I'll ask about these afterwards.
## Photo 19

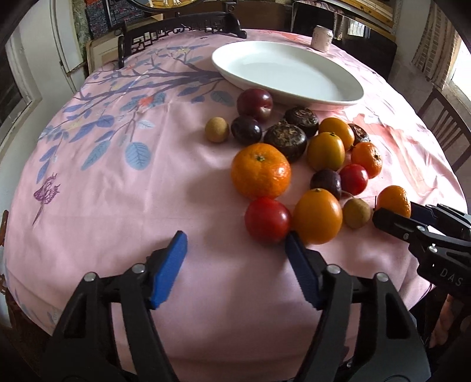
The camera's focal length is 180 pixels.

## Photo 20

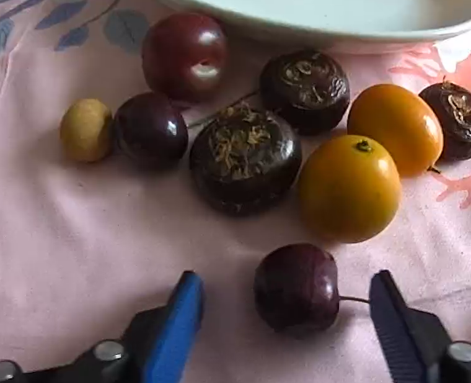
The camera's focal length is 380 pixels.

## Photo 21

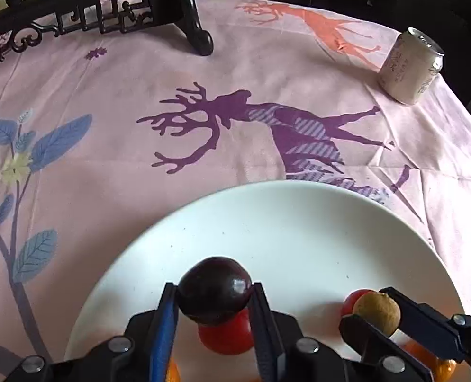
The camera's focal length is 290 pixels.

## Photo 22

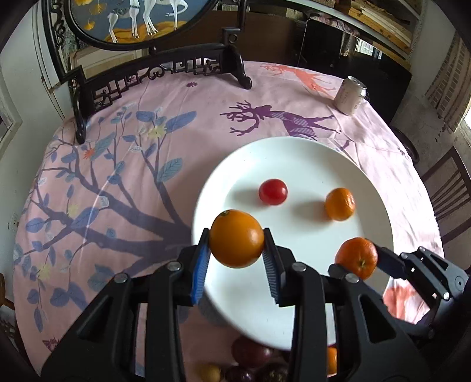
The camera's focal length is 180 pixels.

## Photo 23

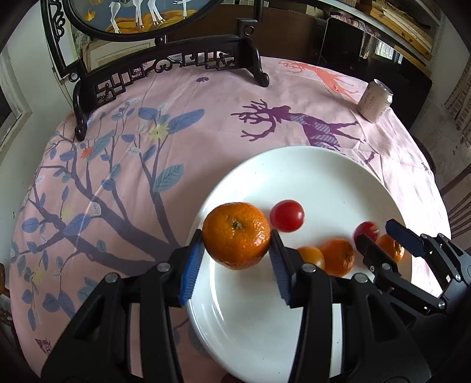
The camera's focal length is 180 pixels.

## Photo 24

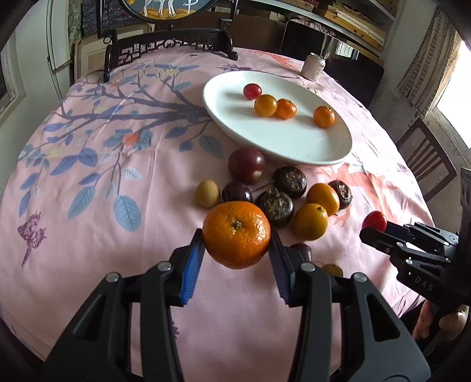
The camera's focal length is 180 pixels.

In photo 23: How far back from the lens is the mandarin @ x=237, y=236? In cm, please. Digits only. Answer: 9.9
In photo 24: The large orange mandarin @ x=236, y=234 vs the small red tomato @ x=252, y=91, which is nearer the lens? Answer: large orange mandarin
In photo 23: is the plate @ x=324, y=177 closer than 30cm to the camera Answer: yes
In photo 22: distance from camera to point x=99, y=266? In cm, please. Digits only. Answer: 15.3
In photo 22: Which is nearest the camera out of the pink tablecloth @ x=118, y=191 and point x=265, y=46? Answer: pink tablecloth @ x=118, y=191
